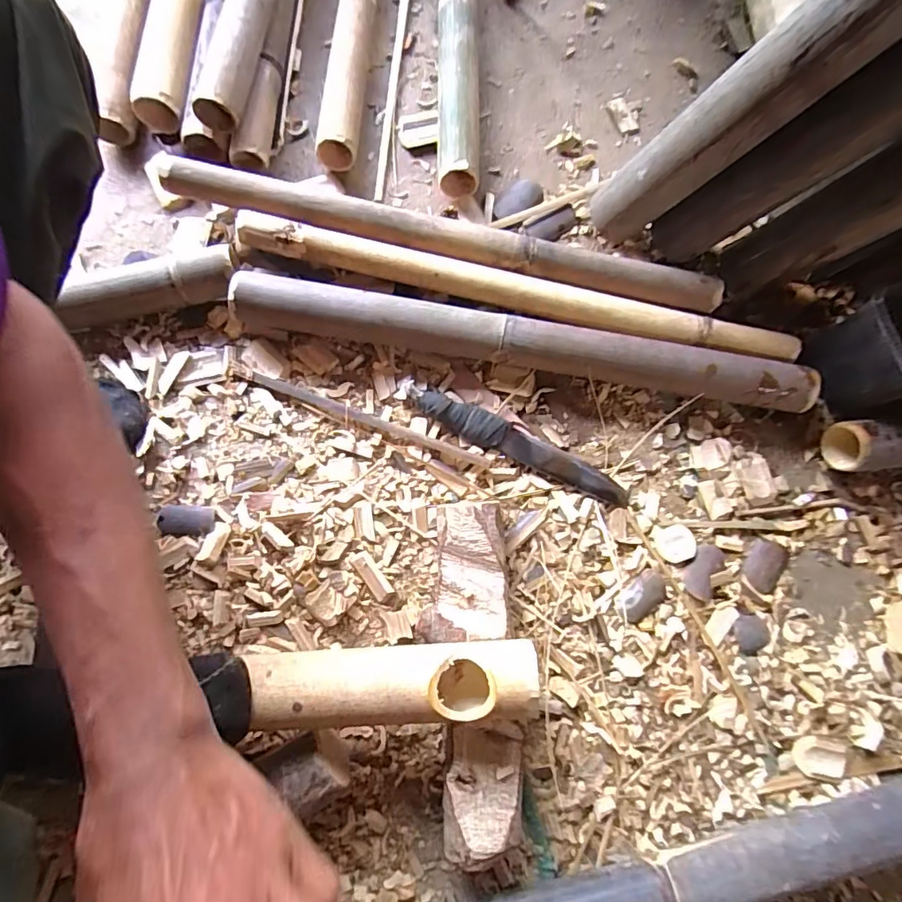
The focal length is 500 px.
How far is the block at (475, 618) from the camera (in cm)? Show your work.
Edges: (454, 504), (484, 870)
Actual size ≈ 36.9 cm
Apparent size = √((484 - 454)² + (870 - 504)²) = 367 px
Distance = focal length × actual size / apparent size = 500 × 36.9 / 367 = 50.3 cm
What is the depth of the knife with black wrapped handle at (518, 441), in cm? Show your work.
Edges: (409, 395), (628, 497)
Actual size ≈ 27.6 cm
Apparent size = √((628 - 409)² + (497 - 395)²) = 242 px
Distance = focal length × actual size / apparent size = 500 × 27.6 / 242 = 57.0 cm
